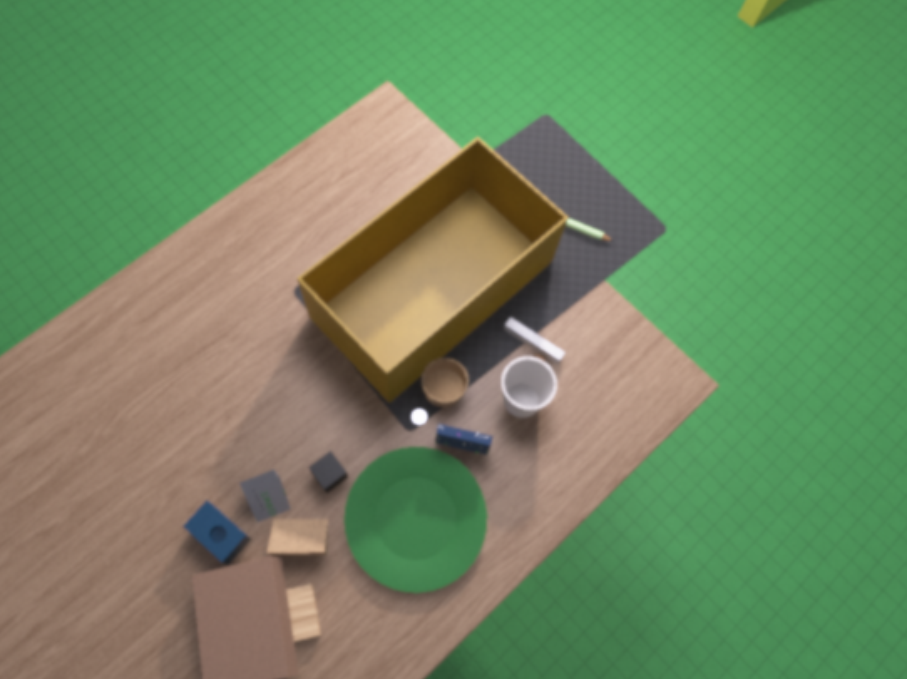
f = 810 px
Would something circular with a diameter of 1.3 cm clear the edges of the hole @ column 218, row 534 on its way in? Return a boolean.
true
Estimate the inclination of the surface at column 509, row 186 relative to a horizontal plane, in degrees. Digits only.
90
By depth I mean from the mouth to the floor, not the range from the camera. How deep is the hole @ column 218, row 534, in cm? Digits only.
1.1
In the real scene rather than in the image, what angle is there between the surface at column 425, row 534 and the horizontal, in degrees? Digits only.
0
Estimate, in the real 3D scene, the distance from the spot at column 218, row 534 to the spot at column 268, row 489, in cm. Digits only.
9.0
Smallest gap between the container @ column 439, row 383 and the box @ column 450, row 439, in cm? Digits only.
3.9
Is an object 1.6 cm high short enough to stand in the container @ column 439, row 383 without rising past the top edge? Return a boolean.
true
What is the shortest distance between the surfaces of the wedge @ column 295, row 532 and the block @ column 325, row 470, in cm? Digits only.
3.6
